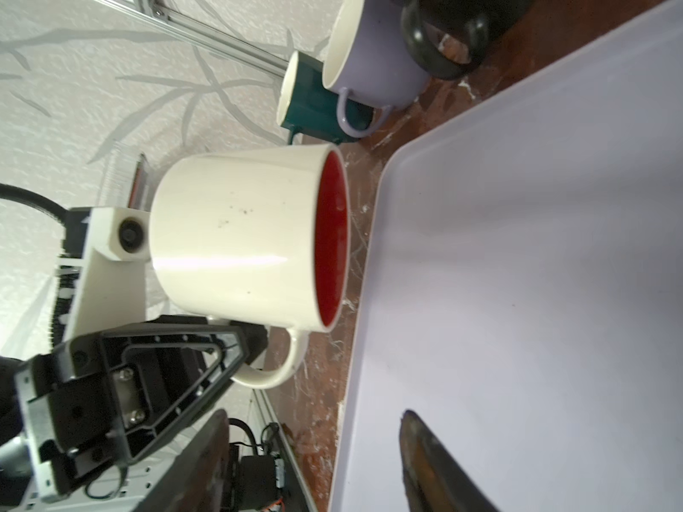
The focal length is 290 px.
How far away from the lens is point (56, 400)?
121mm

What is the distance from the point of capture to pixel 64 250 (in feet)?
0.524

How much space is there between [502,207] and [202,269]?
18.3cm

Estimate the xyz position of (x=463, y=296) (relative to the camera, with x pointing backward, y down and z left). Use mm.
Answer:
(-211, 26, -84)

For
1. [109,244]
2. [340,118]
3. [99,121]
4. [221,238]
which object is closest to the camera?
[221,238]

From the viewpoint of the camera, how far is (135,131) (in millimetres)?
605

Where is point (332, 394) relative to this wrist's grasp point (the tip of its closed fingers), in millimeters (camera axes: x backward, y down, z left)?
(-260, 109, 3)

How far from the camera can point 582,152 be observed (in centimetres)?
16.3

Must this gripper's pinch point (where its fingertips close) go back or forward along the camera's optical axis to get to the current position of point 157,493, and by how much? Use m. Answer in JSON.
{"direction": "back", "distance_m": 0.036}

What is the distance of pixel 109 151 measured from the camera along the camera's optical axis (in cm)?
58.2

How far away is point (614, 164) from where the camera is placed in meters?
0.150

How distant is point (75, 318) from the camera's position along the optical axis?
14.9cm

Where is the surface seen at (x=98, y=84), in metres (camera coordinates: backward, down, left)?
(-0.572, -0.347, 0.528)

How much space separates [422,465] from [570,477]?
0.115 metres

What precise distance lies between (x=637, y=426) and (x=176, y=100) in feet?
2.707

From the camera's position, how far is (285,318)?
122 millimetres

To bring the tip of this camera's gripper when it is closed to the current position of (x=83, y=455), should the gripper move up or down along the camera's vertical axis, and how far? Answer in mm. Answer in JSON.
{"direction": "down", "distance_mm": 39}

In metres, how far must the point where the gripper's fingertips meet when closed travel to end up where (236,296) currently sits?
0.055

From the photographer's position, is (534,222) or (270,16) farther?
(270,16)

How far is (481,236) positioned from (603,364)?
9.0 cm

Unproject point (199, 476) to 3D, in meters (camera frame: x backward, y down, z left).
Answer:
(-0.067, 0.051, 0.035)

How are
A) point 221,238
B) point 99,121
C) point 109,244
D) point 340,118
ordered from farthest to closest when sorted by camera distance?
point 99,121
point 340,118
point 109,244
point 221,238

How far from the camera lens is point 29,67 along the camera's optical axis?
519mm

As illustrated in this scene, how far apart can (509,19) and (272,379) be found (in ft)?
0.886

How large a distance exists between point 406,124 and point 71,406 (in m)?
0.338

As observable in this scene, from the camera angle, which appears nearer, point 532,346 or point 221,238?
point 221,238

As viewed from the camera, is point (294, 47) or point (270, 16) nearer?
point (270, 16)
